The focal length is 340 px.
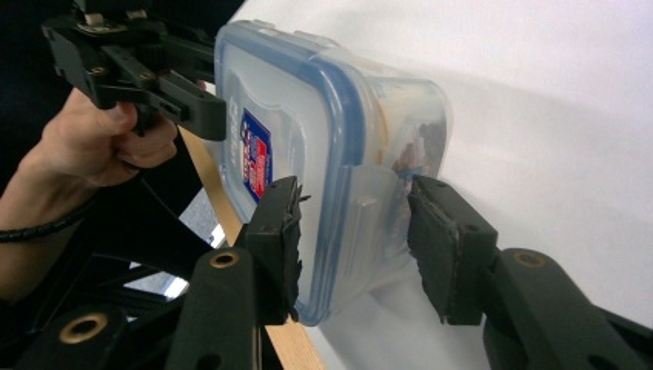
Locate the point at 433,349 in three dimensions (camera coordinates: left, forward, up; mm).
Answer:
(-42, 129, -64)

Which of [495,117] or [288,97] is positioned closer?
[288,97]

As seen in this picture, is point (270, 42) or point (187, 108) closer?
point (270, 42)

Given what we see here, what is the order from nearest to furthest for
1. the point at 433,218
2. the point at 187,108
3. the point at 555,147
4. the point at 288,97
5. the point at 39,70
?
1. the point at 433,218
2. the point at 288,97
3. the point at 555,147
4. the point at 187,108
5. the point at 39,70

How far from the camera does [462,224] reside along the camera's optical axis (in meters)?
0.07

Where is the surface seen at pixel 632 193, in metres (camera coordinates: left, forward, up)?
(-0.104, 0.112, -0.003)

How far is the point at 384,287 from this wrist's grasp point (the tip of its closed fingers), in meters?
0.06

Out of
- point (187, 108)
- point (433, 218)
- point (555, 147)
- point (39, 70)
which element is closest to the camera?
point (433, 218)

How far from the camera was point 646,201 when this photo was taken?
11.0cm

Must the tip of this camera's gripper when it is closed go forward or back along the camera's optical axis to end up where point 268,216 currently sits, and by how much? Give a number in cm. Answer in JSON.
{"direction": "back", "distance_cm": 3.6}

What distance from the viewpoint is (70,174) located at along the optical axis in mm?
256

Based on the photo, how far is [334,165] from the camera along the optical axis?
0.283 ft

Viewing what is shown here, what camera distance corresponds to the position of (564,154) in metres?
0.13

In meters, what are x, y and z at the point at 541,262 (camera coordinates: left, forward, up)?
(-0.043, 0.066, -0.016)

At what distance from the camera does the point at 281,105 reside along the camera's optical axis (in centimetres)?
11.9

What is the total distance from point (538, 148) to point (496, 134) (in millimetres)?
19

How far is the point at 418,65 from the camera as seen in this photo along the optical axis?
0.20 m

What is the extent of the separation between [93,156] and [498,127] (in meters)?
0.26

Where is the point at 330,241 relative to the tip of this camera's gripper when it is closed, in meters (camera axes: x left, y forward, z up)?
(0.008, -0.020, -0.009)

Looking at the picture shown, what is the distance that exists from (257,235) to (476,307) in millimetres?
50

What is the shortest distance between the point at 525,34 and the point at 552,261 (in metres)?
0.14

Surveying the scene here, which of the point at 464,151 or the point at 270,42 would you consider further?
the point at 464,151

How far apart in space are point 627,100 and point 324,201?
0.406 feet

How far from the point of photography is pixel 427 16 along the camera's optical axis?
0.21 m

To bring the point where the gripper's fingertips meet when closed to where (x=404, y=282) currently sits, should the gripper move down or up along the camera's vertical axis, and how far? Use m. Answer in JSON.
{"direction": "down", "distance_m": 0.037}

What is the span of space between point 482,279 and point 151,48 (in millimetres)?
228

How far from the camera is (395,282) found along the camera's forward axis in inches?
5.91
